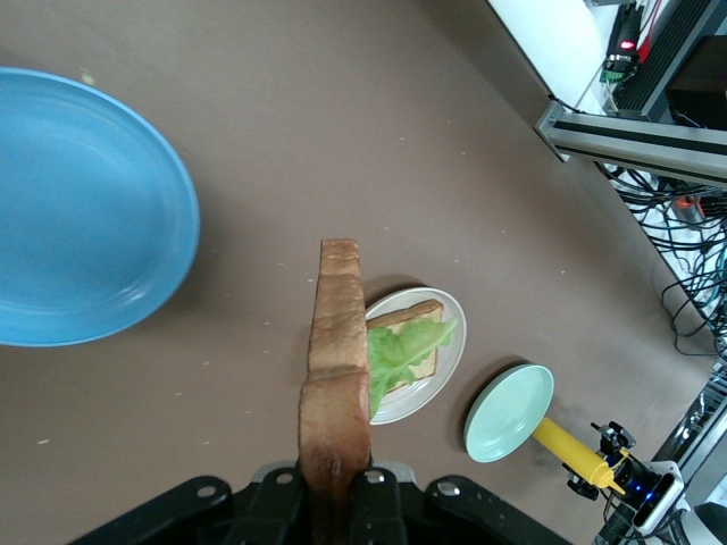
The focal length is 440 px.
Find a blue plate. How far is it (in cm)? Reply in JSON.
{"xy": [99, 215], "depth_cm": 33.6}
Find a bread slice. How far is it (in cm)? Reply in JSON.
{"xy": [334, 432], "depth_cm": 11.5}
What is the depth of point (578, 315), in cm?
77.6
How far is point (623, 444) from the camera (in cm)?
72.5
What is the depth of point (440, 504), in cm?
10.4
